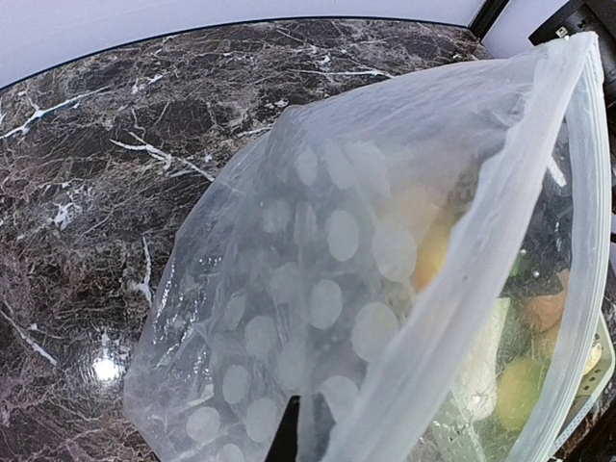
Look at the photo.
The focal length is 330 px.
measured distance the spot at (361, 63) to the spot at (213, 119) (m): 0.221
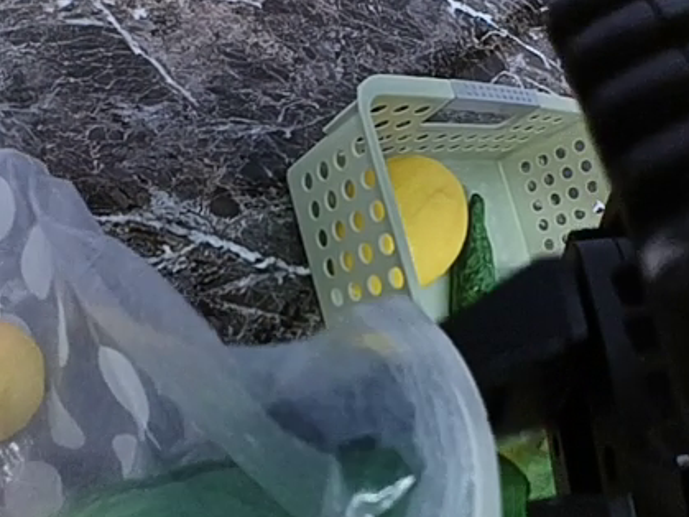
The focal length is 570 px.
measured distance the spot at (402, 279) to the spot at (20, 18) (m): 0.225
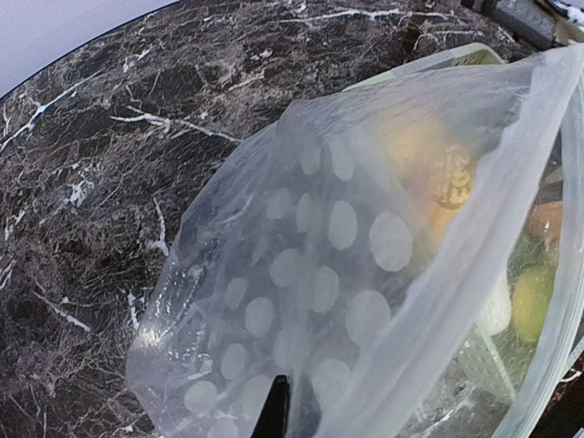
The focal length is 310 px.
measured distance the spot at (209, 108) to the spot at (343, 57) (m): 0.168
